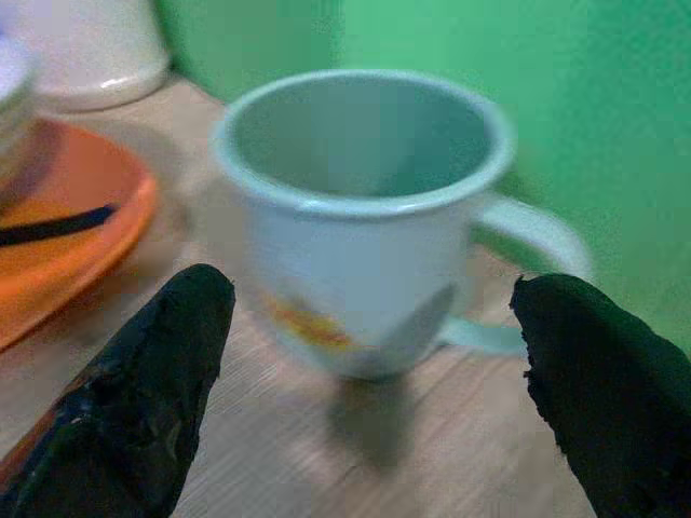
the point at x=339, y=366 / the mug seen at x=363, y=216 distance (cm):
6.8
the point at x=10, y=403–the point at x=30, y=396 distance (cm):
0.6
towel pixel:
No towel in view.
